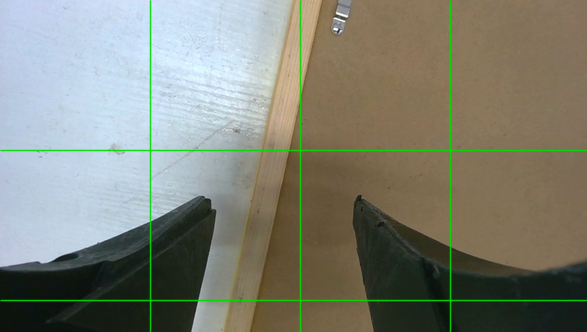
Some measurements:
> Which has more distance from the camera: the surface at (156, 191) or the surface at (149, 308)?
the surface at (156, 191)
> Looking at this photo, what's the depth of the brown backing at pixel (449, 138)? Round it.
~19 centimeters
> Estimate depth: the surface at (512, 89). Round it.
~19 centimeters
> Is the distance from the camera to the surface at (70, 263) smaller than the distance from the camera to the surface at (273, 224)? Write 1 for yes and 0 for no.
1
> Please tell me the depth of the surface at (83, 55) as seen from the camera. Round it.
~17 centimeters
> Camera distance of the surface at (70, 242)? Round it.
~18 centimeters
